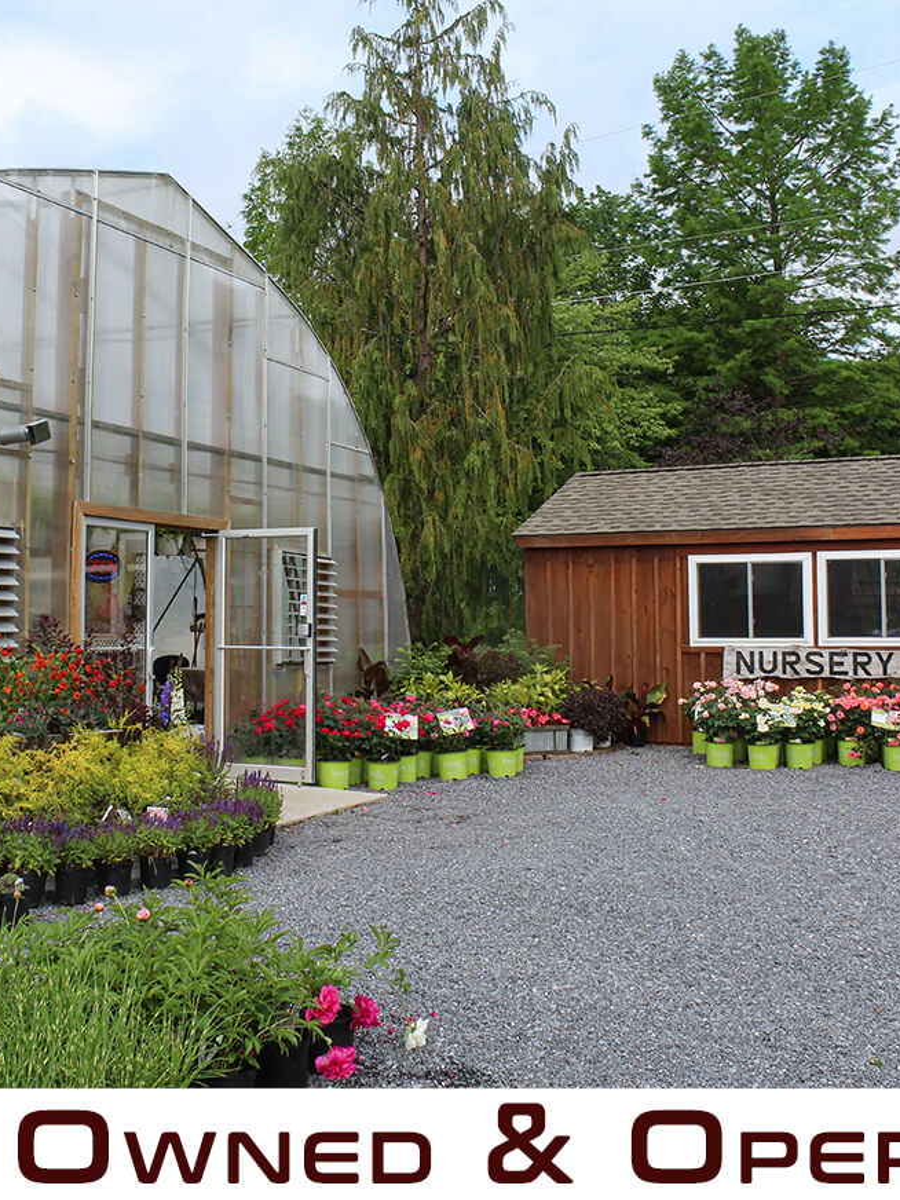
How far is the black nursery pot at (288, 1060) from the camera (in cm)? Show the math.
Opposite edges: (257, 1061), (311, 1061)
Real span ≈ 15.3 cm
Span in the image = 311 - 257 = 54 px
Focal length ≈ 1130 px
Depth = focal length × real span / span in the image = 1130 × 15.3 / 54 = 320.2 cm
